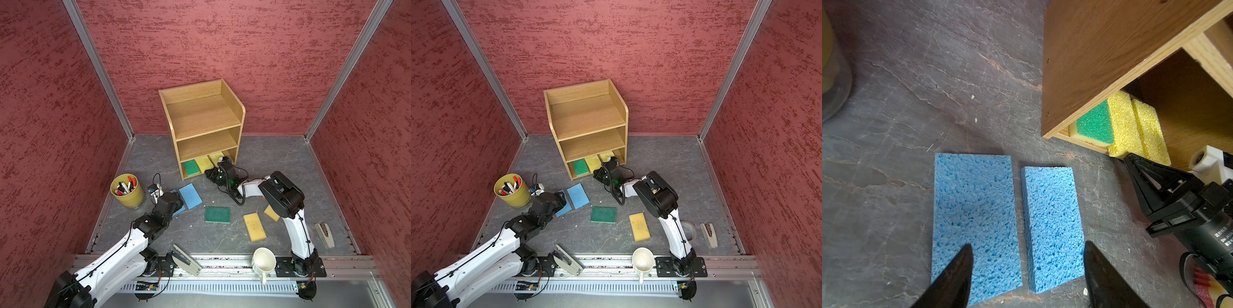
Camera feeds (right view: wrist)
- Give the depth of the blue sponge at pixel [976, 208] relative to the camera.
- 16.3cm.
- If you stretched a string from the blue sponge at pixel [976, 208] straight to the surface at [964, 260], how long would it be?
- 8.3cm.
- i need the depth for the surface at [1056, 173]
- 22.3cm.
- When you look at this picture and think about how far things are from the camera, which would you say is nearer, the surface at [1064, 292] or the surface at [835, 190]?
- The surface at [835, 190].
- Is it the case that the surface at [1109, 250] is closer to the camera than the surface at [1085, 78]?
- No.
